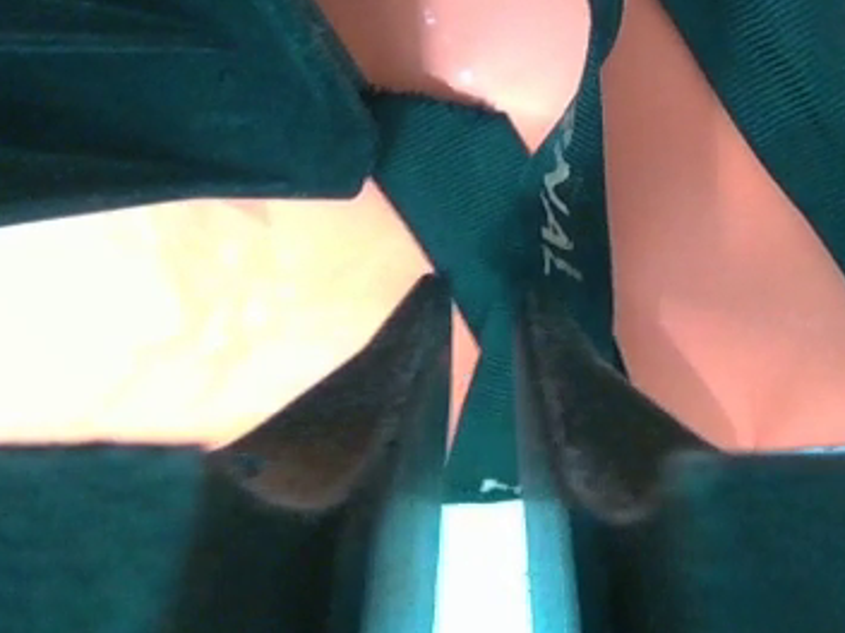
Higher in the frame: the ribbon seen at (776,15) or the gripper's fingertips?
the ribbon seen at (776,15)

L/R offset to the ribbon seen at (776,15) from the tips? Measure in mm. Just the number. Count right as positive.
+43

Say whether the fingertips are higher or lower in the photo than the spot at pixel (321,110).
lower

